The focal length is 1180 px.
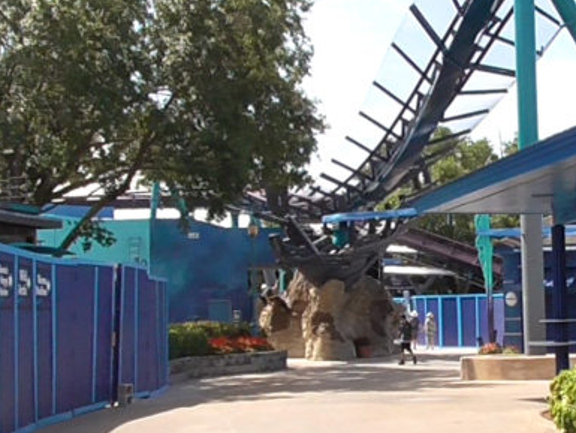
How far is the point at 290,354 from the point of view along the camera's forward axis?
41.5 metres

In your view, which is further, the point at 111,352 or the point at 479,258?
the point at 479,258

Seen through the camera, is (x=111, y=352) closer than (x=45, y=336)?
No

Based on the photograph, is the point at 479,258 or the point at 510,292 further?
the point at 479,258

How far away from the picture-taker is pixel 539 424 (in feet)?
45.1

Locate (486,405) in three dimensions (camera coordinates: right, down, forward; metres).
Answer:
(3.02, 2.87, 17.71)

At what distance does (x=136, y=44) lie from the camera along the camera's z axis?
26.5 meters

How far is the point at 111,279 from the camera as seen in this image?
20.4m

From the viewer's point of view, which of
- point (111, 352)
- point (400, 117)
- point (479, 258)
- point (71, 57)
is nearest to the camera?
point (111, 352)

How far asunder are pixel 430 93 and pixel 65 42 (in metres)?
9.17

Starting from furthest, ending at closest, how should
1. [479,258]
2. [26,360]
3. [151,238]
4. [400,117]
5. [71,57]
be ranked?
[479,258] > [151,238] > [400,117] > [71,57] > [26,360]

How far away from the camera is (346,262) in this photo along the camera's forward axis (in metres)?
38.1

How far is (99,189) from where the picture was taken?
31150mm

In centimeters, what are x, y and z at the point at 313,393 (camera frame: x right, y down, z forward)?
(50, 339, 2273)

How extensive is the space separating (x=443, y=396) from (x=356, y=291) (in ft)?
61.8

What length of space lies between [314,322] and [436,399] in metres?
19.6

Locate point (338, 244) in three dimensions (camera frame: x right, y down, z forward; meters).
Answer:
(1.63, 0.90, 37.53)

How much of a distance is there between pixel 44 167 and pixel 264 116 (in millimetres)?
5265

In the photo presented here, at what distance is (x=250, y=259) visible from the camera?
128 feet

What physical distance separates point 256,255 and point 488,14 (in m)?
14.7

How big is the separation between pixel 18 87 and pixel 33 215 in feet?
17.4

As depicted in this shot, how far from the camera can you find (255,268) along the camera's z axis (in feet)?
135

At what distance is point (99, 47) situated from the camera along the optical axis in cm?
2556
